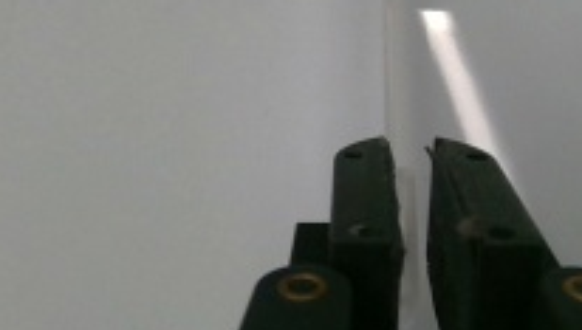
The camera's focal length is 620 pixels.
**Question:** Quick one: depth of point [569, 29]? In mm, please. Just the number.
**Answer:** 126

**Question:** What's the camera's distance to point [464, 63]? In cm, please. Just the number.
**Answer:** 13.7

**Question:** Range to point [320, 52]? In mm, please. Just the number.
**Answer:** 157

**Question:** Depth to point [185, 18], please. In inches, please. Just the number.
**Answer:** 6.8

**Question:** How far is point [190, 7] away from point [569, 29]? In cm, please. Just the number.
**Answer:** 10.1

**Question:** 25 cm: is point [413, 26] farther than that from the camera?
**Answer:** No.

